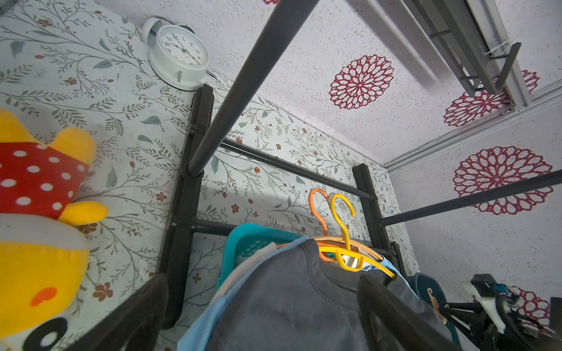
To line up with the black clothes rack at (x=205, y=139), the gripper must shift left.
In camera coordinates, the dark grey t-shirt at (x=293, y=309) has a depth of 204 mm.
For the TCP to aim directly at the dark grey t-shirt, the required in-plane correction is 27 mm right and 122 mm down.
Going by the hand-eye camera, the hand must shift toward the black clothes rack up.
The approach depth from the fingertips to the black clothes rack is about 171 mm.
